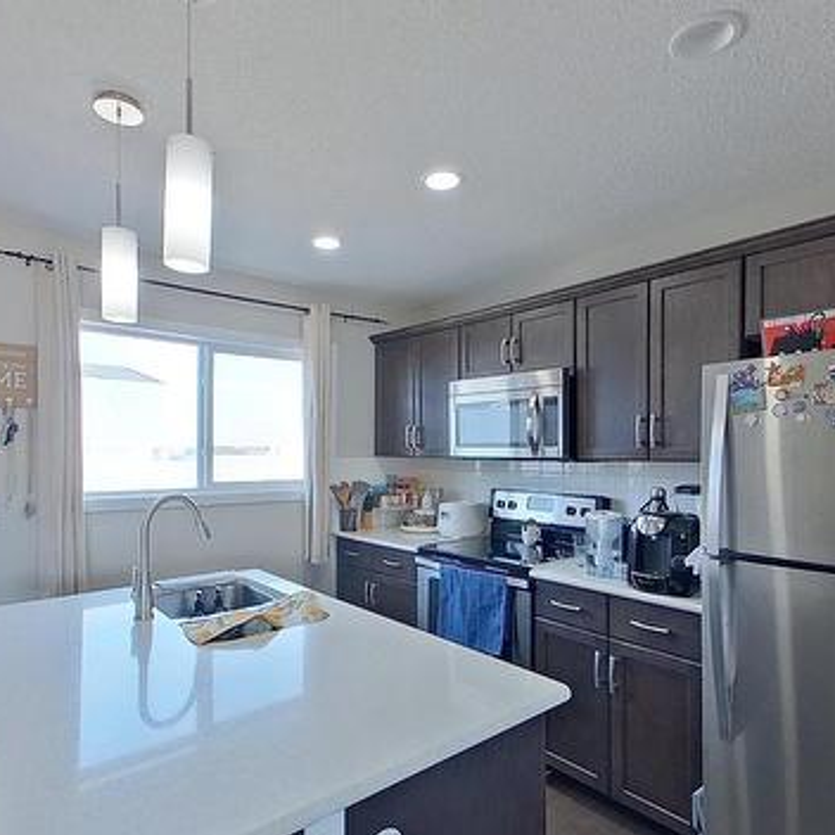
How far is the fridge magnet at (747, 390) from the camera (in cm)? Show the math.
Edges: (747, 362), (747, 413)
Physical span ≈ 14.9 cm
Span in pixels = 413 - 362 = 51 px
Focal length ≈ 600 px
Depth = focal length * physical span / span in pixels = 600 * 14.9 / 51 = 175.3 cm
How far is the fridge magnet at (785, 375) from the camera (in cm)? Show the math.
Edges: (767, 373), (804, 373)
Physical span ≈ 10.4 cm
Span in pixels = 804 - 767 = 37 px
Depth = focal length * physical span / span in pixels = 600 * 10.4 / 37 = 168.6 cm
